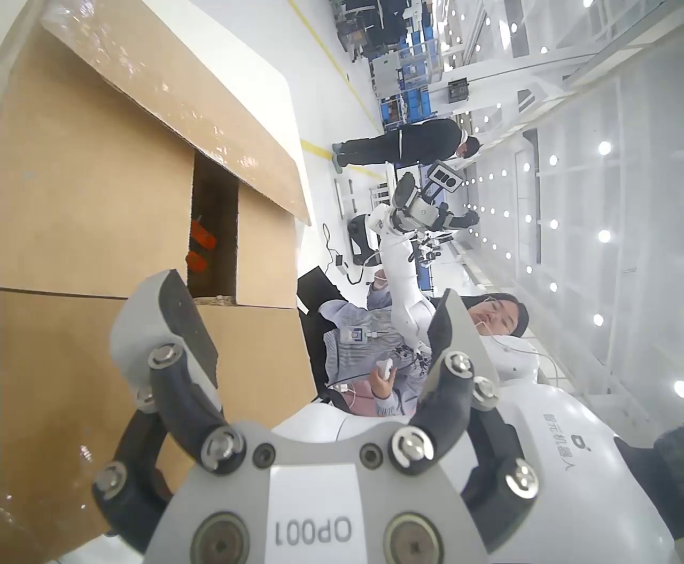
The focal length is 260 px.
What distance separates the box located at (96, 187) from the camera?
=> Looks like 149 mm.
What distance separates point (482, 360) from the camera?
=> Looks like 83 mm.
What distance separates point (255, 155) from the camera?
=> Looks like 299 mm.
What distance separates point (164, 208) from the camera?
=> Looks like 191 mm.
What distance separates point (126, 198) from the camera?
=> Looks like 165 mm.
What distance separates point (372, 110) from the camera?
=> Looks like 5978 mm.
